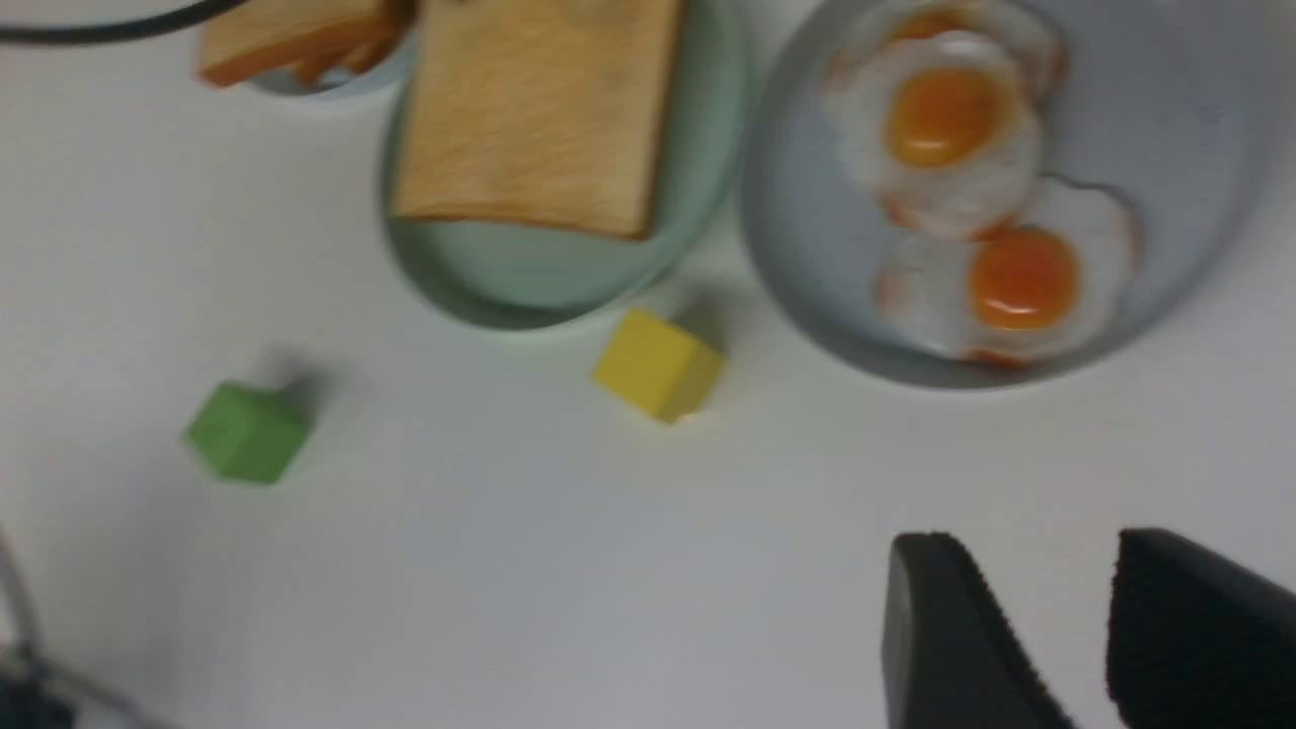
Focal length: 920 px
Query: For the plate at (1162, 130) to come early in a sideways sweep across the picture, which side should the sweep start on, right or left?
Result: right
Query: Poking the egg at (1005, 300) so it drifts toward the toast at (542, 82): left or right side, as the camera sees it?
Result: right
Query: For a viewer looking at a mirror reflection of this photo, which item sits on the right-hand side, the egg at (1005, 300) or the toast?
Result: the toast
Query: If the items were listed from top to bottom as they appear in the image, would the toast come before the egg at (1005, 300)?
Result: yes
